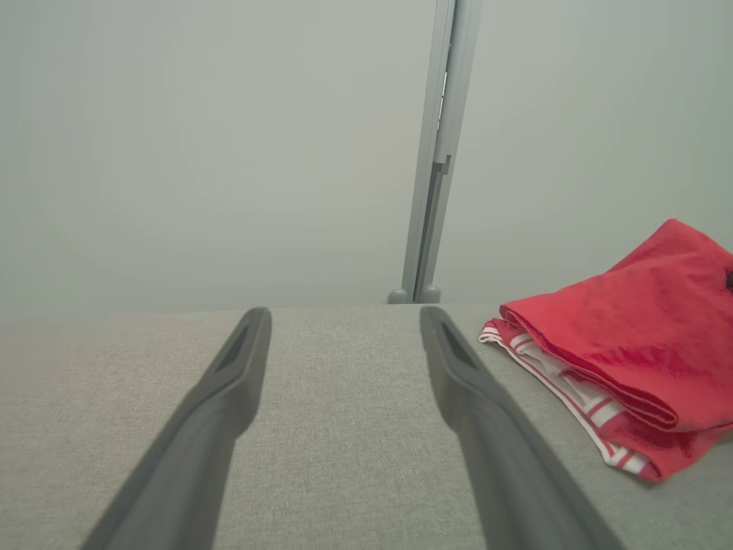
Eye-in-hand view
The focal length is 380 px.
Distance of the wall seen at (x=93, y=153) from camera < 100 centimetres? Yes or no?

Yes.

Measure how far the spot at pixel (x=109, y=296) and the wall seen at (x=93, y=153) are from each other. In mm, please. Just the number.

243

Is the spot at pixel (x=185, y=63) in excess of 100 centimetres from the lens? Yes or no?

No.

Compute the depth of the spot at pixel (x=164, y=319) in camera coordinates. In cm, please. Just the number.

38.5

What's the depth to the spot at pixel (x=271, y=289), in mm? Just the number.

689

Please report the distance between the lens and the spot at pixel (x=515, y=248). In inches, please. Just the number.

30.3

